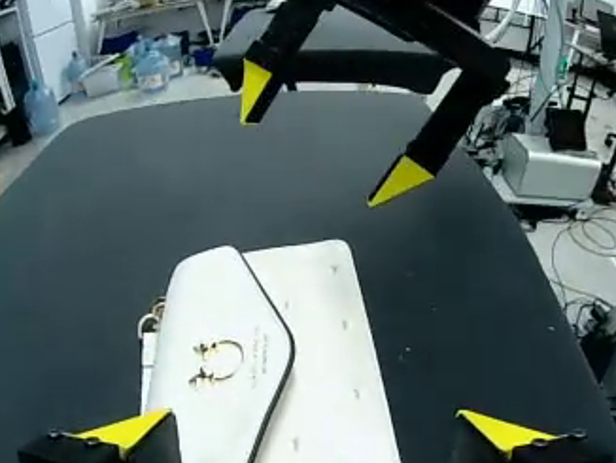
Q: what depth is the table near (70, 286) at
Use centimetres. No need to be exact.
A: about 34 centimeters
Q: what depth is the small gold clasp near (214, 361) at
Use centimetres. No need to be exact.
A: about 20 centimeters
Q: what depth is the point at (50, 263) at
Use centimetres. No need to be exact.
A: about 36 centimeters
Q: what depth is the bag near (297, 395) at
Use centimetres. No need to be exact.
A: about 19 centimeters
